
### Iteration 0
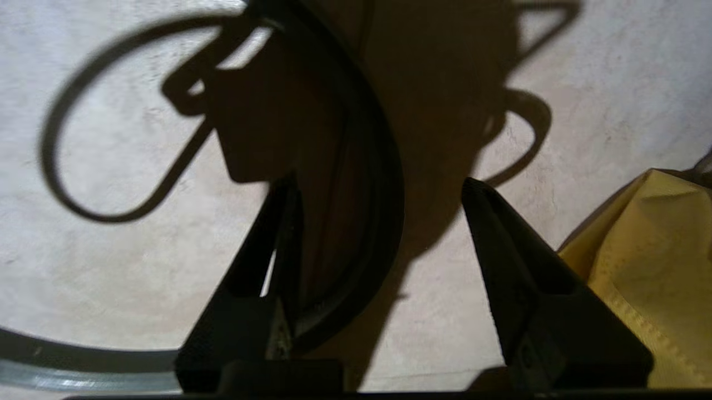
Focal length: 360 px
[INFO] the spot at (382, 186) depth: 171 mm

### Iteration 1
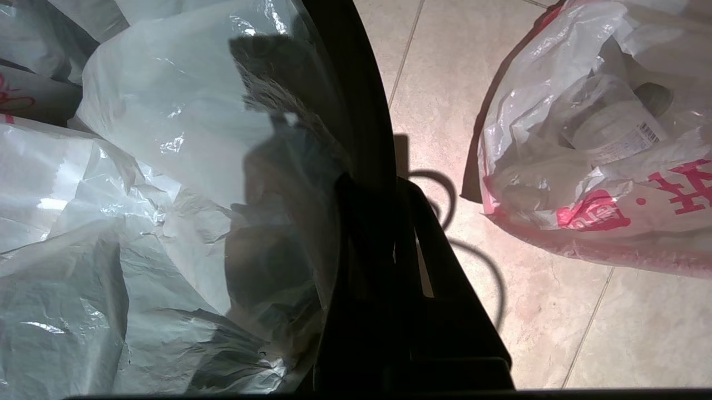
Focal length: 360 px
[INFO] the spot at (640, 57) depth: 311 mm
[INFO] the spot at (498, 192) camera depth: 316 mm

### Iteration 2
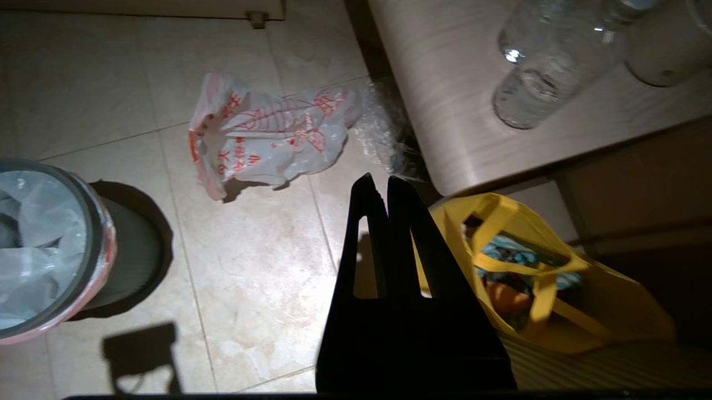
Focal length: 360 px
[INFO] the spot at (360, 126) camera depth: 848 mm
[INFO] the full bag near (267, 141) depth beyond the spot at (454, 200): 195 mm

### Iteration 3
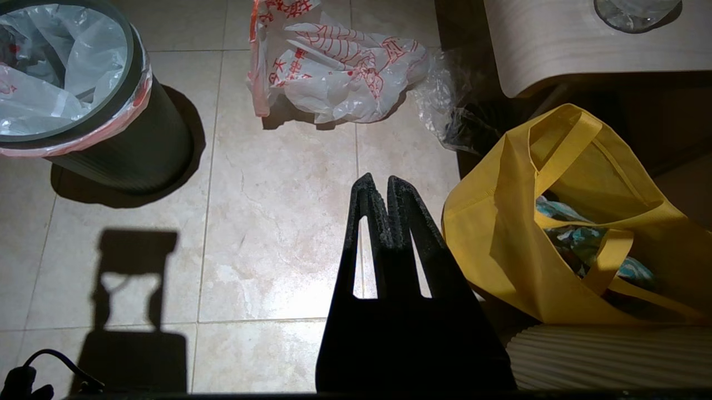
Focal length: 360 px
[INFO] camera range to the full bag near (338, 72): 696 mm
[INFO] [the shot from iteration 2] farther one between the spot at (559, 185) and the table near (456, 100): The spot at (559, 185)
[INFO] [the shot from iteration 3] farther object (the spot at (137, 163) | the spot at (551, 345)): The spot at (137, 163)
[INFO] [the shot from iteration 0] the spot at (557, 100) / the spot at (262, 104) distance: 135 mm
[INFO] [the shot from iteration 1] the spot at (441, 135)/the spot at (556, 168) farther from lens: The spot at (441, 135)
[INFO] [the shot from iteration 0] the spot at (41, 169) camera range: 146 mm
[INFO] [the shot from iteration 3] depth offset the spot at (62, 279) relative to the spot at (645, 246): 201 mm
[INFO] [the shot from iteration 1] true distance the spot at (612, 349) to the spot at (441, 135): 330 mm
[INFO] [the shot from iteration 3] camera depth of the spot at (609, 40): 371 mm
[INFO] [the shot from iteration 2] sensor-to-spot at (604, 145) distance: 444 mm
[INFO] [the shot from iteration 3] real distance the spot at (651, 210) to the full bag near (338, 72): 537 mm
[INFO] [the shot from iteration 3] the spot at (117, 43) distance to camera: 528 mm
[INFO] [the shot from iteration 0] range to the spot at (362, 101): 146 mm
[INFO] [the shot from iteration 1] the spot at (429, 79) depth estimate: 375 mm
